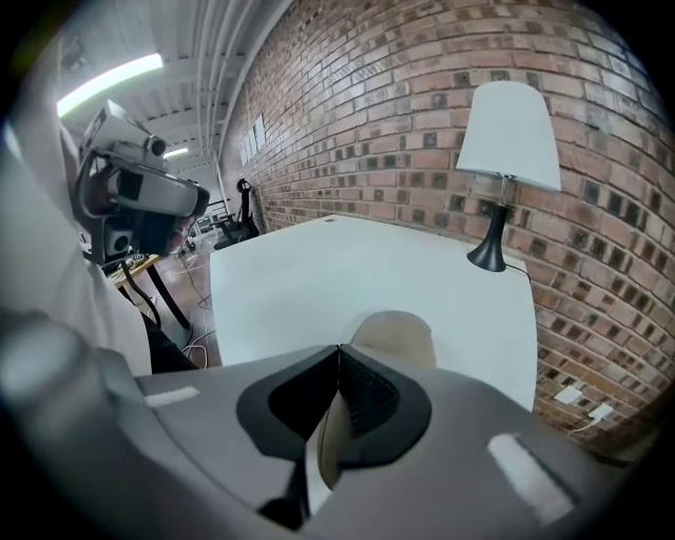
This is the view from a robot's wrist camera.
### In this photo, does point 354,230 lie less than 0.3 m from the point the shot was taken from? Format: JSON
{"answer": false}

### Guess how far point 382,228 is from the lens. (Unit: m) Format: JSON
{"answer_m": 0.540}

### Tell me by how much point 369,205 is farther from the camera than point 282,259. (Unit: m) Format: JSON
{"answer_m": 0.234}

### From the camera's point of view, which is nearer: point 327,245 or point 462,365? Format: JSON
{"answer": "point 462,365"}

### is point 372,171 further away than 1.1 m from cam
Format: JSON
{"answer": false}

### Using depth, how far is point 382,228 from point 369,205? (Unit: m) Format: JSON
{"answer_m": 0.145}

